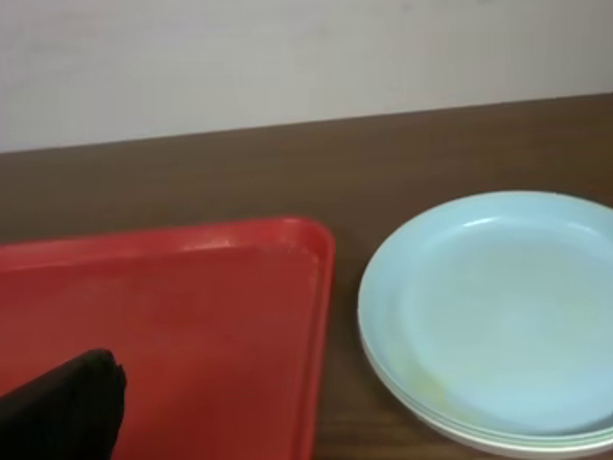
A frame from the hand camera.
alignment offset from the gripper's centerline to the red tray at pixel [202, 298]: left by 12.7 cm, down by 16.4 cm
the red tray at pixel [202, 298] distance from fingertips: 31.7 cm
